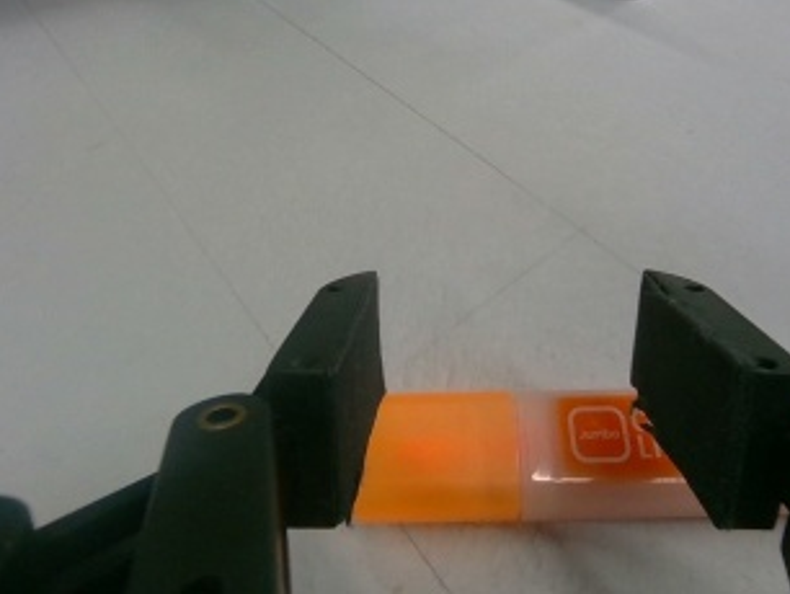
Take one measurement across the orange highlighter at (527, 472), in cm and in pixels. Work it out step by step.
Real span ≈ 2.6 cm
Opposite edges: (526, 393), (528, 519)
Span in the image = √((528 − 526)² + (519 − 393)²) = 126 px
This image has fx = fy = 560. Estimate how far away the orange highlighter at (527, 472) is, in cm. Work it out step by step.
Distance from the camera = focal length × real span / span in the image = 560 × 2.6 / 126 = 11.6 cm
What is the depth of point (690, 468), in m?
0.080
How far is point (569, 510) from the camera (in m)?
0.114
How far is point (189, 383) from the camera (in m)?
0.153
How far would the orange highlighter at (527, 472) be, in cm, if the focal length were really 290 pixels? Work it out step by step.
Distance from the camera = focal length × real span / span in the image = 290 × 2.6 / 126 = 6.0 cm
